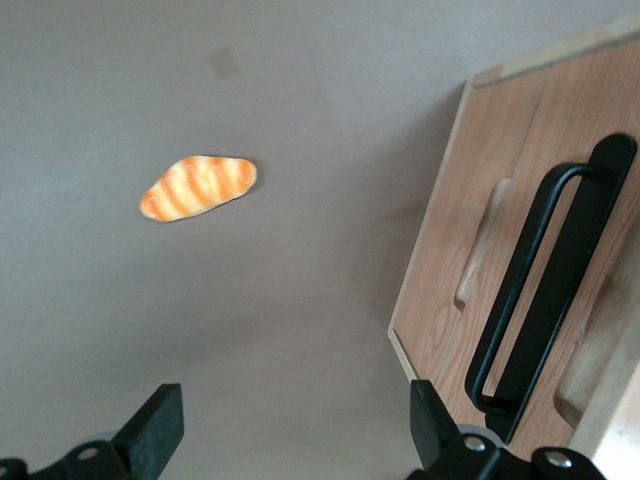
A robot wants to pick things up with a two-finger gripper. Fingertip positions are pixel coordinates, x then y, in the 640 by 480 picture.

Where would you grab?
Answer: [[181, 149], [215, 216]]

